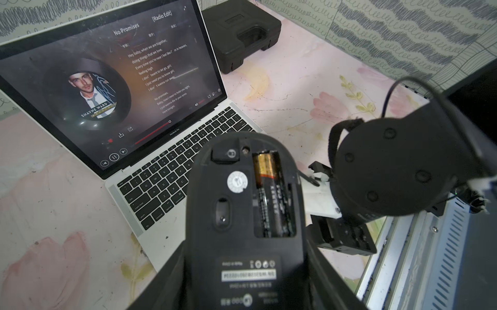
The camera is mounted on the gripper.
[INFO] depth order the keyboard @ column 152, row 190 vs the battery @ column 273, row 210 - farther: keyboard
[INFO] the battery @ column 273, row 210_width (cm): 1.3
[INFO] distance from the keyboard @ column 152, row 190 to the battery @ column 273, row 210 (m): 0.303
